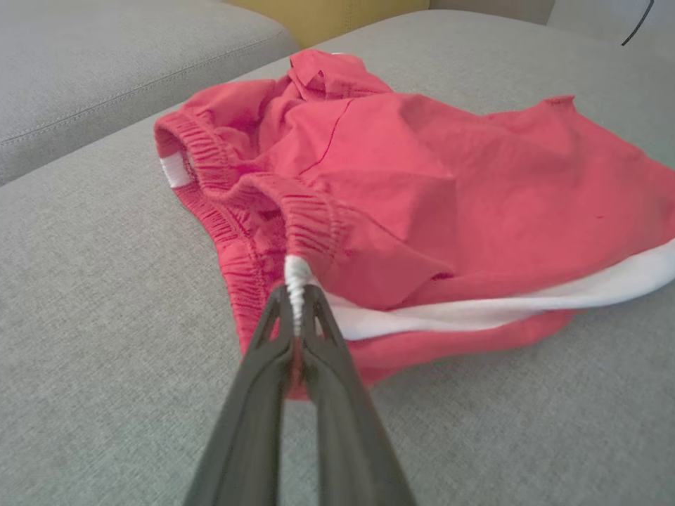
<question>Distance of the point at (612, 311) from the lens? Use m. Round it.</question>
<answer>0.19 m</answer>
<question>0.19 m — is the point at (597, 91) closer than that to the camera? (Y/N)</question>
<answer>N</answer>
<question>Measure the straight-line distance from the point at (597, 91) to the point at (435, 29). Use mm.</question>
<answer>217 mm</answer>
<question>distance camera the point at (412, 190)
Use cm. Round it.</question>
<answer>15 cm</answer>
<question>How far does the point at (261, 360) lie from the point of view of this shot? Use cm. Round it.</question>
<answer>7 cm</answer>
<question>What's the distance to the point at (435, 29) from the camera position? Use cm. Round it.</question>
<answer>47 cm</answer>
